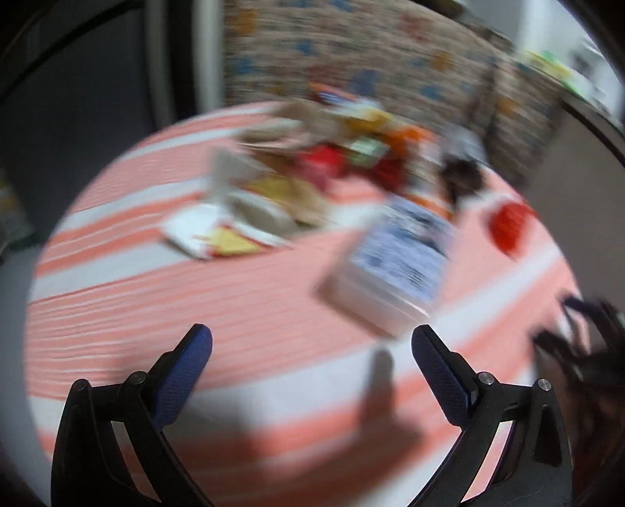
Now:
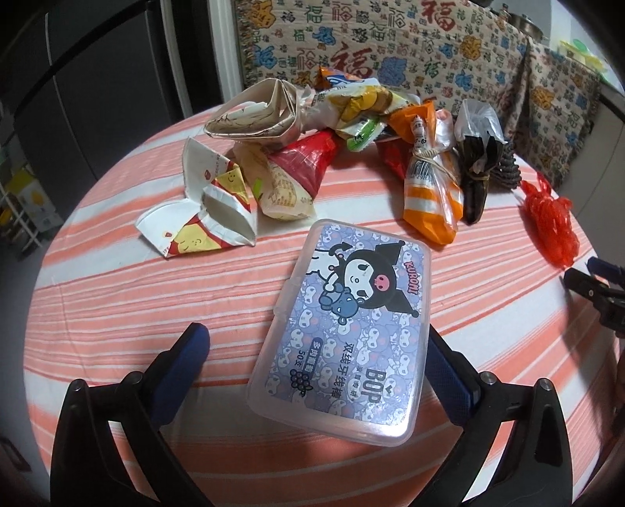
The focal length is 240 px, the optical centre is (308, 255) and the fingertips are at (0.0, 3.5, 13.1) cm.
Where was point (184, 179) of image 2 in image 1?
[210, 185]
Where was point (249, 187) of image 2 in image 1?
[277, 194]
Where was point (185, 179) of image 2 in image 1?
[211, 185]
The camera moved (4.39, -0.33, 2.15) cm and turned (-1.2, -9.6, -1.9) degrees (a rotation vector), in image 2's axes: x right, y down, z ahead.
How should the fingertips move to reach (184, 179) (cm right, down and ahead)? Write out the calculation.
In image 1: (210, 185)
Lens distortion: too large to triangulate
Depth ≈ 14.8 cm
Right of the camera ≈ -8.8 cm
Down from the camera ≈ -5.4 cm
Offset = (right, down, depth) - fingertips = (-8.8, -5.4, 14.8) - (0.0, 3.5, 13.1) = (-8.8, -8.9, 1.7) cm
Between the fingers? no
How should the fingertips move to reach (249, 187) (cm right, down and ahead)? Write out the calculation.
In image 1: (277, 194)
Lens distortion: small
With the camera's turn undone = (277, 194) rotated by (1.2, 9.6, 1.9) degrees = (319, 189)
Parallax in x = 319 - 249 = 70 px
Pixels from centre = 319 - 308 = 11 px
Depth = (focal length · move right - pixels from centre · move ahead) / parallax = (240 · 4.39 - 11 · 2.15) / 70 = (1053.6 - 23.65) / 70 = 1029.95 / 70 = 14.7 cm
Right of the camera ≈ -3.8 cm
Down from the camera ≈ -4.4 cm
Offset = (right, down, depth) - fingertips = (-3.8, -4.4, 14.7) - (0.0, 3.5, 13.1) = (-3.8, -7.9, 1.6) cm
Between the fingers? no
